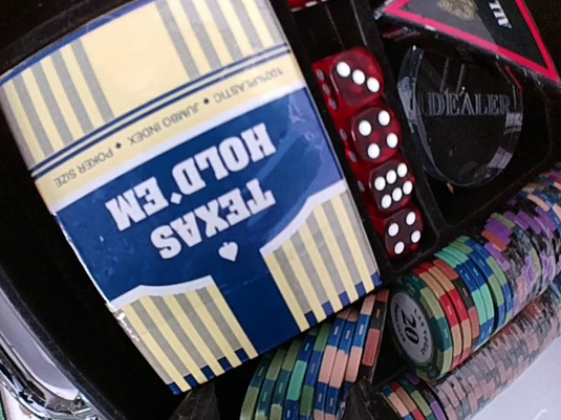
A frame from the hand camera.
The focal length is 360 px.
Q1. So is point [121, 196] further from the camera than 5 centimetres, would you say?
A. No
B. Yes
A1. B

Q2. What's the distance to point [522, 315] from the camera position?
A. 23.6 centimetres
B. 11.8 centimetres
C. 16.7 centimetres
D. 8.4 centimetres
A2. B

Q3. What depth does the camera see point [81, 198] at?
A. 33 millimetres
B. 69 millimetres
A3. B

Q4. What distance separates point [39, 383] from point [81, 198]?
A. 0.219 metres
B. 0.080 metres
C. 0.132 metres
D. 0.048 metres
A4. B

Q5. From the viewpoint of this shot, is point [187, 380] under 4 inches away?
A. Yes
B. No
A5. A

